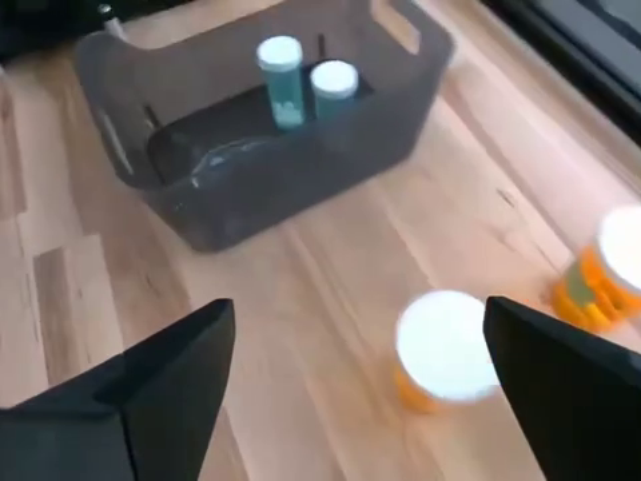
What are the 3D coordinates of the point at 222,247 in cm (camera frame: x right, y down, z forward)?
(-6.1, 0.5, 27.1)

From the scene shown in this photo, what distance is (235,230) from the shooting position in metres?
0.258

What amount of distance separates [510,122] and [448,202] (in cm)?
8.7

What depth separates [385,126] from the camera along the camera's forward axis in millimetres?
250

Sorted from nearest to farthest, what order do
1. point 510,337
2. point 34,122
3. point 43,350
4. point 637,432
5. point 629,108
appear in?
1. point 637,432
2. point 510,337
3. point 43,350
4. point 629,108
5. point 34,122

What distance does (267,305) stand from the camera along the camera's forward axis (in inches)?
9.99

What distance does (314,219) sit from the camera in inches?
11.05

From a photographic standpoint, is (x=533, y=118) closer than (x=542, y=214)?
No

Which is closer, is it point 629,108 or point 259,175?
point 259,175

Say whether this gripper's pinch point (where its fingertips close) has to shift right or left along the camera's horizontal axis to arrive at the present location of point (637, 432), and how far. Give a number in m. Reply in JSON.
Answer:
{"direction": "right", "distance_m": 0.033}

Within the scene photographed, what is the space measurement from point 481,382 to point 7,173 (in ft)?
1.122

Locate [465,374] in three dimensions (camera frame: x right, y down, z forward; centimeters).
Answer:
(5.7, 5.3, 17.0)

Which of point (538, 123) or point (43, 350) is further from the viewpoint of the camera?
point (538, 123)

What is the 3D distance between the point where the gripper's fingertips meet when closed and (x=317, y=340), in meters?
0.139

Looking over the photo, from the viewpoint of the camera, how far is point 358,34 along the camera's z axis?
1.039 feet

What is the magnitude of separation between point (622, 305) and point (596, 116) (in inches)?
6.80

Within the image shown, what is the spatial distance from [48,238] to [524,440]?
1.005 ft

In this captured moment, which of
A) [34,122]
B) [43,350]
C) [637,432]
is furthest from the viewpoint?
[34,122]

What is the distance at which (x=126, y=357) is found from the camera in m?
0.073

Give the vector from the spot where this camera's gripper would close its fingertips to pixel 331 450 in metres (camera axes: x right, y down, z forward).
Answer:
(-0.006, 0.086, 0.106)

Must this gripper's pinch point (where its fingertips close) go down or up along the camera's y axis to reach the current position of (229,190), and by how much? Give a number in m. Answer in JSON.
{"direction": "up", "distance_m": 0.044}

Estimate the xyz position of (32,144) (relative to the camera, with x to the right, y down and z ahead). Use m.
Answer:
(-0.217, -0.072, 0.326)

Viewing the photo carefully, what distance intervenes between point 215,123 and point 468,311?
0.233m

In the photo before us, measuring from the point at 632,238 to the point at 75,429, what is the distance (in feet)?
0.726

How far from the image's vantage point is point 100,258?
0.275 m

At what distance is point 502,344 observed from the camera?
0.313 ft

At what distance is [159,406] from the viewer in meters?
0.069
